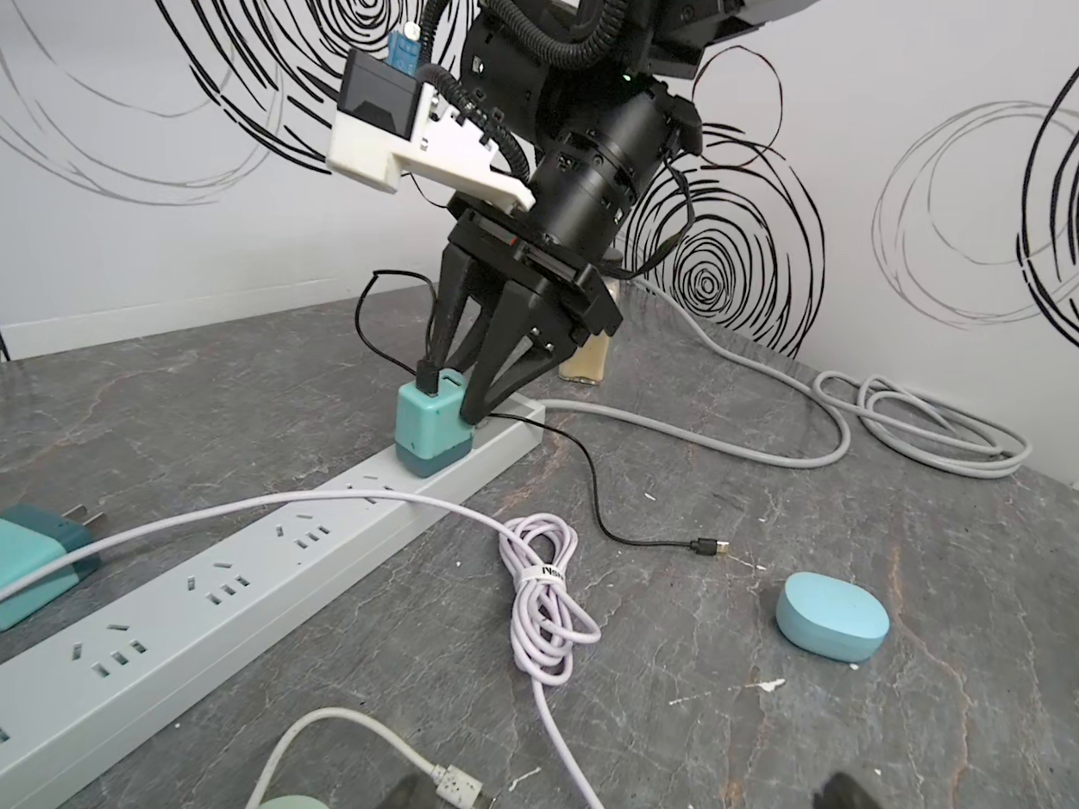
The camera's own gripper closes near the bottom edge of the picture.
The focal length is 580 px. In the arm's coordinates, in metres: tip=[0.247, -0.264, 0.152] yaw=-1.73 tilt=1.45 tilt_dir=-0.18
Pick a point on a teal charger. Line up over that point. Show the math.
Teal charger: at (431, 439)
Going straight down, the gripper lands: below the picture
Gap right in the picture ≈ -0.089 m
Gap up in the picture ≈ 0.218 m
Picture right, in the arm's axes = (cos(yaw), sin(yaw)) = (cos(-1.73), sin(-1.73)) = (-0.159, -0.987)
Picture up, in the arm's axes = (-sin(yaw), cos(yaw)) = (0.987, -0.159)
Move = gap right * picture right + gap up * picture up = -0.089 * (-0.159, -0.987) + 0.218 * (0.987, -0.159) = (0.229, 0.053) m
Target = tip + move = (0.247, -0.264) + (0.229, 0.053) = (0.476, -0.211) m
Distance to move = sqrt(0.229^2 + 0.053^2) = 0.235 m
Already lined up (within 0.02 m)? 0.235 >= 0.02, so no
